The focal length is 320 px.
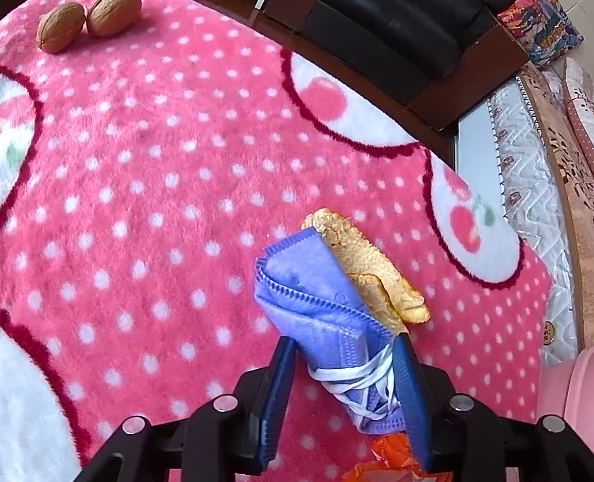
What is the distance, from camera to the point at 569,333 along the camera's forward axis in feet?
1.187

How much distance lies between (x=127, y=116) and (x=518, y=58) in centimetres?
121.6

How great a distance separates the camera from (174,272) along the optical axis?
0.402ft

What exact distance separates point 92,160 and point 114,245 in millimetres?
45

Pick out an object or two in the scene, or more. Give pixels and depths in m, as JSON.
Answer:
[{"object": "blanket", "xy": [136, 181], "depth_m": 0.129}]

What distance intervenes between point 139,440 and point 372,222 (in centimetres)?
15.3

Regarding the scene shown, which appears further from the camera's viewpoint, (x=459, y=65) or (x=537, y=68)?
(x=537, y=68)

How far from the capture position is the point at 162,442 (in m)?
0.068

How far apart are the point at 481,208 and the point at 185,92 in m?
0.218

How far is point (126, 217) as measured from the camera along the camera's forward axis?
12.2 cm

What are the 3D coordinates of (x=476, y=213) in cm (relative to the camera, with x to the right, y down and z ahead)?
(13.2, -2.2, 20.9)

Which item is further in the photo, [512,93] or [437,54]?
[437,54]

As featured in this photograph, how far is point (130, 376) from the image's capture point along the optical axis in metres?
0.100

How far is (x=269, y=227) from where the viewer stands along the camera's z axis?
148 mm

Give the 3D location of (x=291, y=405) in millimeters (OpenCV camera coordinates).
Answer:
(-4, 68, 120)

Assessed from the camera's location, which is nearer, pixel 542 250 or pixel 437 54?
pixel 542 250

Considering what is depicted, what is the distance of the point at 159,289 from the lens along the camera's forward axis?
4.63 inches

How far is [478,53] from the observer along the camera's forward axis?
33.30 inches
